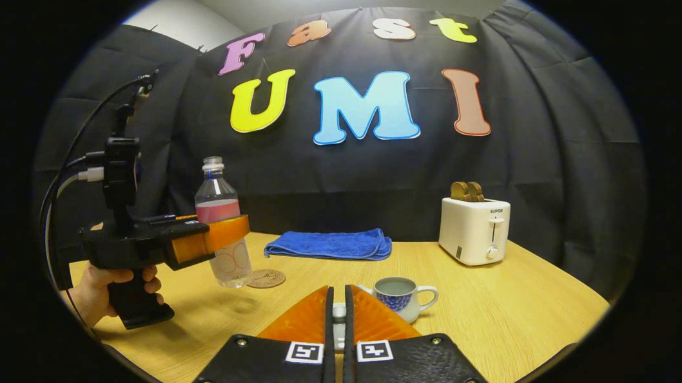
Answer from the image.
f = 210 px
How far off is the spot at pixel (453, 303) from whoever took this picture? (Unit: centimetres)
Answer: Approx. 25.5 cm
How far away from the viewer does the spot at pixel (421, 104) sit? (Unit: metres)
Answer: Approx. 0.611 m
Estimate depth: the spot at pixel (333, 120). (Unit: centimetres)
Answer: Approx. 66.6 cm
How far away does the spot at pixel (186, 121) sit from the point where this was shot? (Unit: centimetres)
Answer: Approx. 77.3 cm
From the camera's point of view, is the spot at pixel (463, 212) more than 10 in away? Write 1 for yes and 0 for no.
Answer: 1
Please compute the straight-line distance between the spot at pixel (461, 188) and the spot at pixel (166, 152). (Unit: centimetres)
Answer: Approx. 123.4 cm
